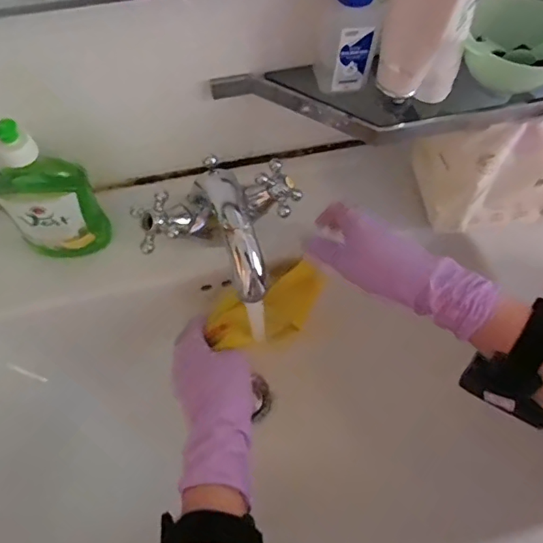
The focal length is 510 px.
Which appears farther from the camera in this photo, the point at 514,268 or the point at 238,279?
the point at 514,268

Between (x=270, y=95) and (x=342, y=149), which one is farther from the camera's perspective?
(x=342, y=149)

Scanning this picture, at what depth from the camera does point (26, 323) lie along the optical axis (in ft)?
1.891

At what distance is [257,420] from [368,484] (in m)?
0.149

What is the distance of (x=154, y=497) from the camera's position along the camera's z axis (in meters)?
0.573

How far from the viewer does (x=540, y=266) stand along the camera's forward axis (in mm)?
587

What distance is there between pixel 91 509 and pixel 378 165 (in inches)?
19.20

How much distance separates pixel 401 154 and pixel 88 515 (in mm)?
521

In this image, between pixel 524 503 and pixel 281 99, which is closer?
pixel 281 99

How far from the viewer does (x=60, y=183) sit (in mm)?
443

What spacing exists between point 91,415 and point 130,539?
0.430 ft

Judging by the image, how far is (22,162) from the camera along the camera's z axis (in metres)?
0.413

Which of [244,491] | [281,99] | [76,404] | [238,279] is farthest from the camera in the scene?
[76,404]

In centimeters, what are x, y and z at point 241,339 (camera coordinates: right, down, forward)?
(-2.9, 6.2, 49.4)

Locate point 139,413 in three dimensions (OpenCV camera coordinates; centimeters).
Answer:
(-15.5, 16.2, 61.1)

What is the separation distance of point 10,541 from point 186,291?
0.277 metres

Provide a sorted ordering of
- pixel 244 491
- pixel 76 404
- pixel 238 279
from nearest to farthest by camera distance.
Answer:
pixel 244 491 < pixel 238 279 < pixel 76 404

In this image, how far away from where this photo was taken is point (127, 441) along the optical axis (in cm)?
59.3

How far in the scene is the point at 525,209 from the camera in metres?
0.583

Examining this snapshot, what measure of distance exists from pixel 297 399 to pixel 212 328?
0.708 feet

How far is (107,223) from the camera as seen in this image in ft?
1.797

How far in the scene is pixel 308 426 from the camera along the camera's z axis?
0.664 m

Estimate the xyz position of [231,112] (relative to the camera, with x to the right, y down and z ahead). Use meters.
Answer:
(-0.049, -0.196, 0.601)
